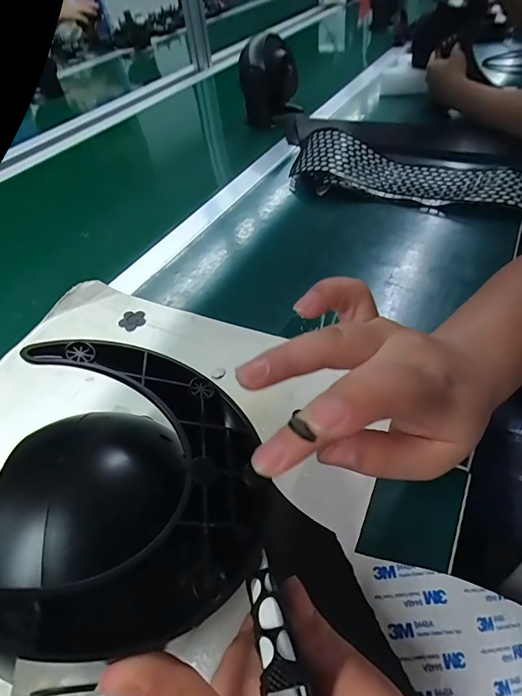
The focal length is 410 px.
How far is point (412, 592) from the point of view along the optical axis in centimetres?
22.3

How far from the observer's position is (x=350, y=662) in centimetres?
14.9

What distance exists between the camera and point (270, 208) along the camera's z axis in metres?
0.548

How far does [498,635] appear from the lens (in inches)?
8.73

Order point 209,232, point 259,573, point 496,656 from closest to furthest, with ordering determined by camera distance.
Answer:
point 259,573
point 496,656
point 209,232

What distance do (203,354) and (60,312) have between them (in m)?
0.168

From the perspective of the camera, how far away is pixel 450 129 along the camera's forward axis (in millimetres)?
678

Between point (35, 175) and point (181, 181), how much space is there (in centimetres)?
54.9

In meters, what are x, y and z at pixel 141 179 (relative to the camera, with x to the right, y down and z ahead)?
(-0.468, -0.660, 1.599)

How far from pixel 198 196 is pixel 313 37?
120.6 cm

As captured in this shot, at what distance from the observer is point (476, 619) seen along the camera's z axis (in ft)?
0.724

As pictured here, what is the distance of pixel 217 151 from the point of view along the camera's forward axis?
4.356ft

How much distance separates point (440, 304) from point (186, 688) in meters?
0.353

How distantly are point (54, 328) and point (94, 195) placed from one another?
1.432 meters

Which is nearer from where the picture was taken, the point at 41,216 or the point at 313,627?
the point at 313,627

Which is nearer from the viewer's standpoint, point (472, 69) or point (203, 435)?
point (203, 435)

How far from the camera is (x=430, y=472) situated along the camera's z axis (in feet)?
0.590

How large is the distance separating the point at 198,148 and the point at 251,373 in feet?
4.618

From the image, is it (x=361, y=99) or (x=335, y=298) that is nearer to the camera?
(x=335, y=298)

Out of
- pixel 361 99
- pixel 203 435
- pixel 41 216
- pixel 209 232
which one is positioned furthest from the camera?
pixel 41 216

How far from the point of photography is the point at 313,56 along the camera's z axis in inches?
85.28

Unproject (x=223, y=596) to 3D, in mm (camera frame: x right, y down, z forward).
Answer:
(-13, 84, 137)

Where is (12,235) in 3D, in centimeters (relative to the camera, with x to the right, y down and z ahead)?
(-94.2, -42.9, 154.5)
